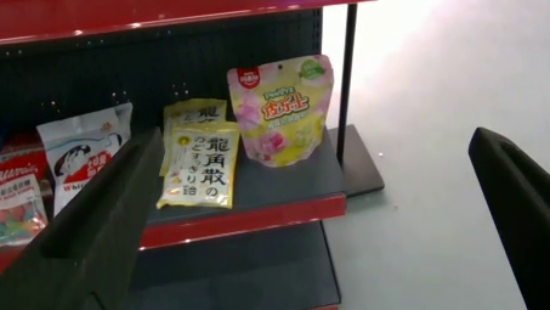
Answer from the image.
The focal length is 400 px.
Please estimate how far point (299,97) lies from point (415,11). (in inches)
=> Approximately 60.9 inches.
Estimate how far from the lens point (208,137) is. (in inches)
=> Approximately 30.9 inches.
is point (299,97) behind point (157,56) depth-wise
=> No.
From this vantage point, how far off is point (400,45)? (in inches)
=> Approximately 70.9 inches.
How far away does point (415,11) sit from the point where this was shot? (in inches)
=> Approximately 76.3 inches.
